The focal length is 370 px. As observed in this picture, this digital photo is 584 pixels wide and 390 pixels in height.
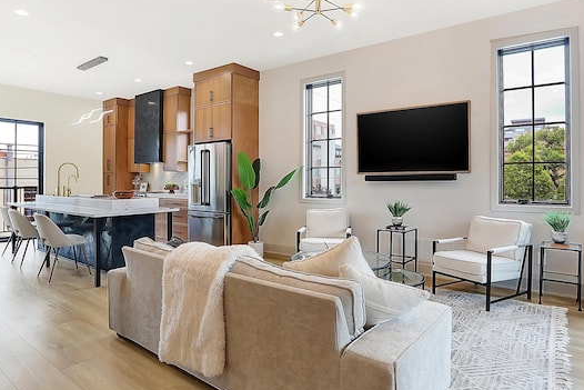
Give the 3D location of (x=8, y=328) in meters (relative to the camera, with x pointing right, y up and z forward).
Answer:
(-2.19, -1.02, 2.92)

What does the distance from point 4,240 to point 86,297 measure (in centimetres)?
456

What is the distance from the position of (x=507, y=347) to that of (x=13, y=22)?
5.68 meters

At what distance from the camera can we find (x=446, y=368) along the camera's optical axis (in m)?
1.94

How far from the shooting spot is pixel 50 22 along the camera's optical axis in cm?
406

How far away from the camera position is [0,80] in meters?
6.48

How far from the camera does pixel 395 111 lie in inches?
178

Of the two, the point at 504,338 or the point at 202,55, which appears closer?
the point at 504,338

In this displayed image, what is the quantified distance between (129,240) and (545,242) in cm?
465

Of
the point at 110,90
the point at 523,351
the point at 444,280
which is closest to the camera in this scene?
the point at 523,351

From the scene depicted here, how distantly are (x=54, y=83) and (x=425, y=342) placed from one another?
755 cm

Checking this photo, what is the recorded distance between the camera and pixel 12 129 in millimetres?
6994

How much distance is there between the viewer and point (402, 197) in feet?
15.2

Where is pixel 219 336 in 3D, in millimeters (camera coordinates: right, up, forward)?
(-355, -687, 1846)

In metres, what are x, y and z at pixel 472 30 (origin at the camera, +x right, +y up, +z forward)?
(2.02, 1.84, 4.05)

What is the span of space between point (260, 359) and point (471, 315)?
7.33ft

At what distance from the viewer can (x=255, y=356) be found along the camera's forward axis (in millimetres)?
1761

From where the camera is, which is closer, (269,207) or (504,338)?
(504,338)

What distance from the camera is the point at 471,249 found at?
3868 mm

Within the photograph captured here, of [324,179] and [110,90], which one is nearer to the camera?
[324,179]

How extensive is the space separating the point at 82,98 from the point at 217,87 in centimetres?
390

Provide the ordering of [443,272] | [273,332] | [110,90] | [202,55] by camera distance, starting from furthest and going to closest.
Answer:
[110,90]
[202,55]
[443,272]
[273,332]

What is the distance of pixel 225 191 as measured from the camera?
5682mm
